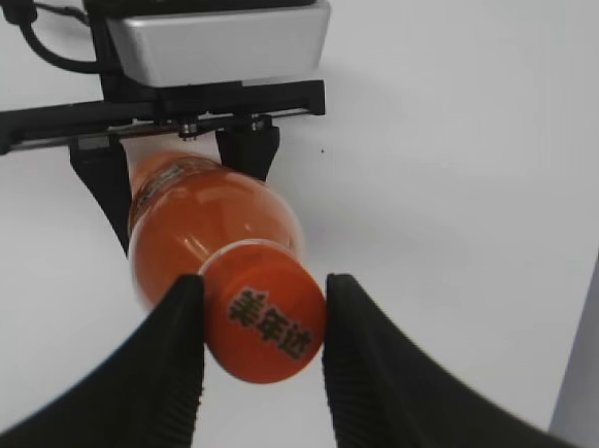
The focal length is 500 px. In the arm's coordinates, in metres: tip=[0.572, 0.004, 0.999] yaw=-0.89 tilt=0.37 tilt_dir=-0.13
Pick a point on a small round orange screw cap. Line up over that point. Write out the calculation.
Small round orange screw cap: at (266, 324)
Spot straight below the gripper: (266, 313)
Error right in the picture ≈ -0.002 m
Error up in the picture ≈ 0.000 m
Picture right, in the arm's axes = (cos(yaw), sin(yaw)) = (cos(-0.89), sin(-0.89)) = (0.629, -0.777)
Picture up, in the arm's axes = (-sin(yaw), cos(yaw)) = (0.777, 0.629)
Move = error right · picture right + error up · picture up = -0.002 · (0.629, -0.777) + 0.000 · (0.777, 0.629) = (-0.001, 0.002) m
Goal = tip + move = (0.572, 0.004) + (-0.001, 0.002) = (0.571, 0.006) m
Length of the move = √((-0.001)² + 0.002²) = 0.002 m
Lined up already (within 0.02 m)? 0.002 < 0.02, so yes
